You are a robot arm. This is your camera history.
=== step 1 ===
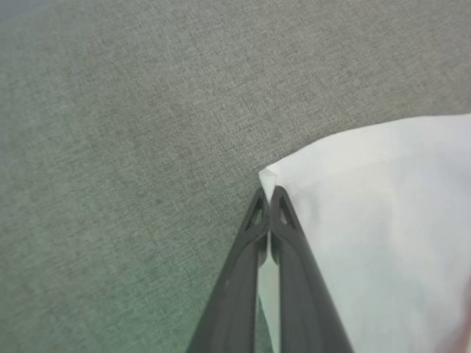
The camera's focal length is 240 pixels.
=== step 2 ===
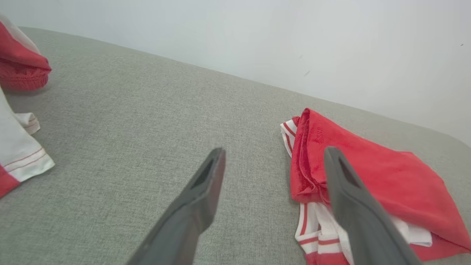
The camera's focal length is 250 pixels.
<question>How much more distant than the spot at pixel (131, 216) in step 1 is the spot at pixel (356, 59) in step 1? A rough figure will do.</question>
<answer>About 2cm</answer>
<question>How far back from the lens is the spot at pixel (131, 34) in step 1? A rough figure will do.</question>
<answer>About 12cm</answer>
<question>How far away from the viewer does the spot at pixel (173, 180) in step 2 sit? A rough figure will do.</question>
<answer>About 24cm</answer>
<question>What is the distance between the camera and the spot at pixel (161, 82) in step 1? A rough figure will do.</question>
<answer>About 11cm</answer>
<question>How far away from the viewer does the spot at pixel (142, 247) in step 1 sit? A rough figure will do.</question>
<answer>About 10cm</answer>
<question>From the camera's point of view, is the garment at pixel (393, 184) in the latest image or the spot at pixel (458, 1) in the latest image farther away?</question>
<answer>The spot at pixel (458, 1) in the latest image</answer>
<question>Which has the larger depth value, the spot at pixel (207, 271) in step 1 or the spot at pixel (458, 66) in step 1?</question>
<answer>The spot at pixel (458, 66) in step 1</answer>
